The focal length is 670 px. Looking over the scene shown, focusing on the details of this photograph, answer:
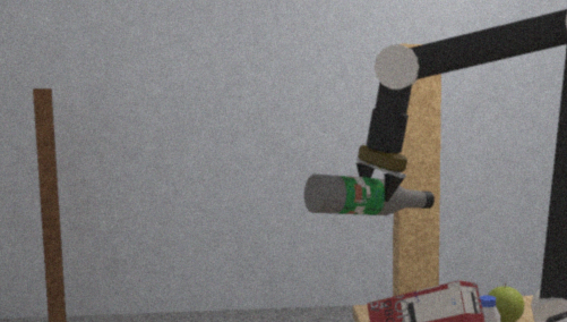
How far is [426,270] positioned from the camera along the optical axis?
100.14 inches

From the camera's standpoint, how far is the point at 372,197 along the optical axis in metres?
1.043

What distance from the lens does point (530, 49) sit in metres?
0.971

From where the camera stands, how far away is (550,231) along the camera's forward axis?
993 mm

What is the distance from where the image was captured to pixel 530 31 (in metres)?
0.960

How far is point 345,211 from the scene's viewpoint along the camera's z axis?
1.035 m

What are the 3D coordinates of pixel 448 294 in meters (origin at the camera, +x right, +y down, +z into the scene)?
(0.113, 0.091, 0.450)

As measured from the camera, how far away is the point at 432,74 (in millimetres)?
1025

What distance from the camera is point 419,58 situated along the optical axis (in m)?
1.015

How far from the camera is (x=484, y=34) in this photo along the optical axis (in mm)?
985
